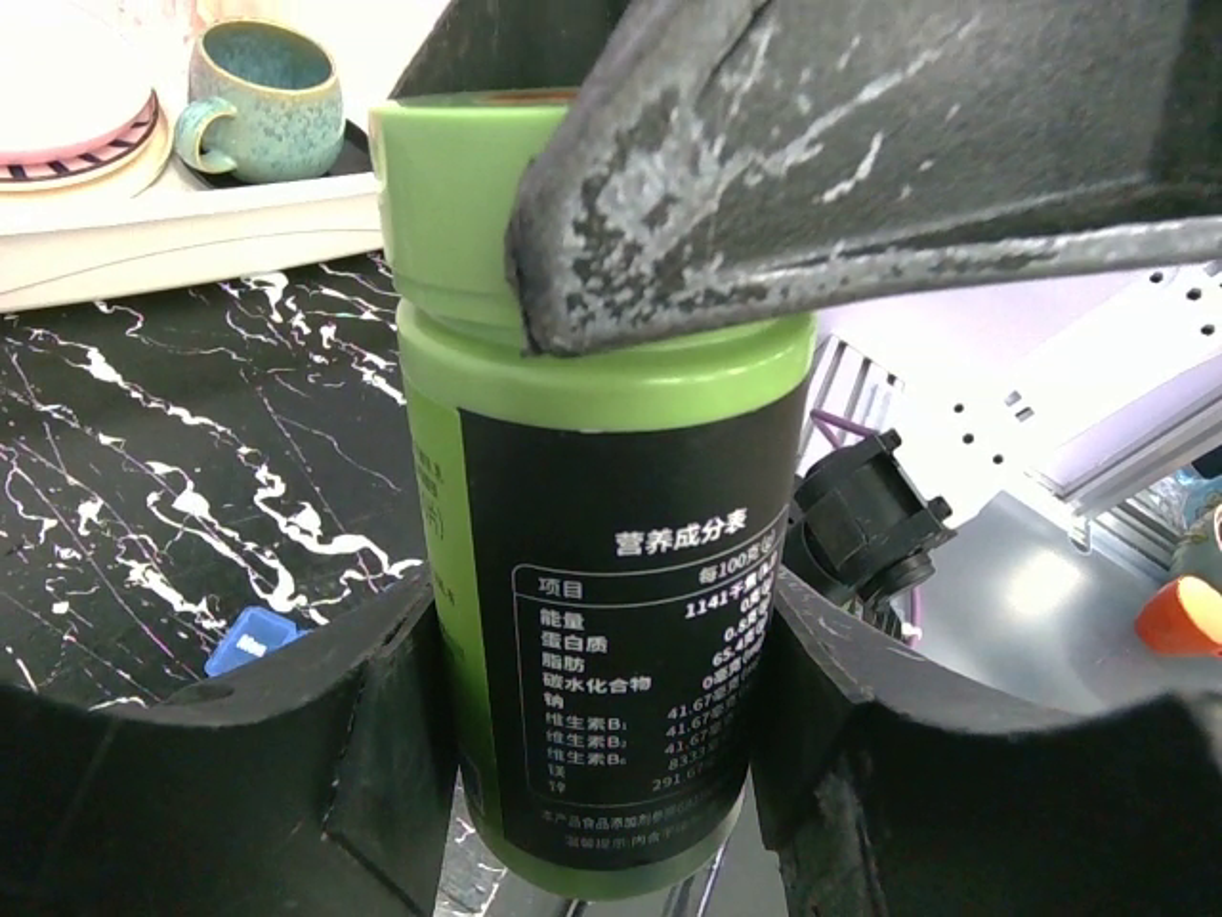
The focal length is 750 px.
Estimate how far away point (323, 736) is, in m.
0.069
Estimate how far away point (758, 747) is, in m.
0.121
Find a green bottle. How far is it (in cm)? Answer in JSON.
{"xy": [604, 495], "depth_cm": 7.7}
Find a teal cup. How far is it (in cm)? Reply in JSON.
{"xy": [260, 119], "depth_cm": 50.7}
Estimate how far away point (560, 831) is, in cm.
10.4
